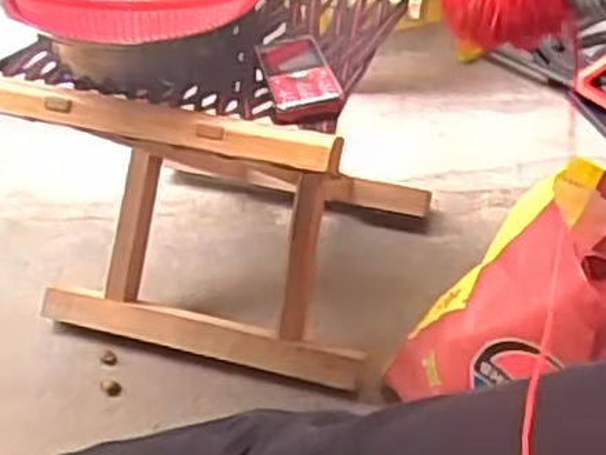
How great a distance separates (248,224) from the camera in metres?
1.06

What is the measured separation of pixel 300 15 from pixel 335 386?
0.36 m

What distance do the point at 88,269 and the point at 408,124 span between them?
18.30 inches

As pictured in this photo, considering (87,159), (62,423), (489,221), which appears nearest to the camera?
(62,423)

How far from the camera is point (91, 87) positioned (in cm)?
75.4

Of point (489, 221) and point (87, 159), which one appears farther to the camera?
point (87, 159)

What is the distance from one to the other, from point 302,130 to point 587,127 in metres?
0.59

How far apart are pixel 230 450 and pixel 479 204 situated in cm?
56.7

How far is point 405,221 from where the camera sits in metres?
1.01

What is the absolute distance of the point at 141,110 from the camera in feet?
2.36

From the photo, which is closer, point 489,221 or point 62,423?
point 62,423

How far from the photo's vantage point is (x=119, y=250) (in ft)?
3.08

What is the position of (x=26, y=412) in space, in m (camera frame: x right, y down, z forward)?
(-0.259, 0.174, 0.914)

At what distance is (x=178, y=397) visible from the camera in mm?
899

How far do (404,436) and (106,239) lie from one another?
26.12 inches

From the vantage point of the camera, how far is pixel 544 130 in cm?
115.0

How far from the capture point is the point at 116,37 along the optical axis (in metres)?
0.68

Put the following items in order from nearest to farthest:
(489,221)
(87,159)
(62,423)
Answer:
(62,423), (489,221), (87,159)

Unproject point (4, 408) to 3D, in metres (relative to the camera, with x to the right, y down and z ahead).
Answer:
(-0.282, 0.171, 0.923)

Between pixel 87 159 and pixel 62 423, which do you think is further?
pixel 87 159

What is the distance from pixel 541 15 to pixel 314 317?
477 mm

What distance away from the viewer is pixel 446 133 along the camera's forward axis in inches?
47.09

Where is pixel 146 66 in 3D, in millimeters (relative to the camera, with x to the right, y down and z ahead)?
(-126, -136, 736)
